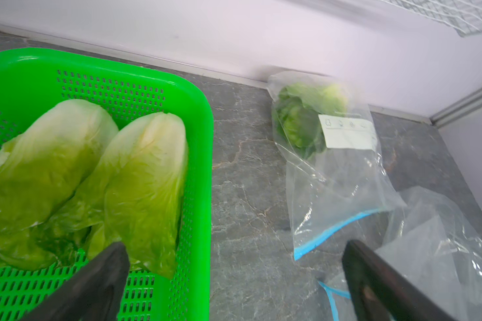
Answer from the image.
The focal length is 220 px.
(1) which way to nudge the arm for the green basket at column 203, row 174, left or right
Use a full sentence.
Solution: With the gripper as reference, the green basket at column 203, row 174 sits to the left.
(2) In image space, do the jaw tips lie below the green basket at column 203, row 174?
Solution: Yes.
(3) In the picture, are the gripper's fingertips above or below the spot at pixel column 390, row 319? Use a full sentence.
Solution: The gripper's fingertips appear above the spot at pixel column 390, row 319 in the picture.
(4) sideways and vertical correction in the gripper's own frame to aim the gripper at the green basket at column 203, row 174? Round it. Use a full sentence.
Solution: The alignment correction needed for the green basket at column 203, row 174 in the gripper frame is 1 in to the left and 3 in down.
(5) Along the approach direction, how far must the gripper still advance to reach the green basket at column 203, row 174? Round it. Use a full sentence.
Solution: The remaining forward travel before the fingers are even with the green basket at column 203, row 174 is 6 in.
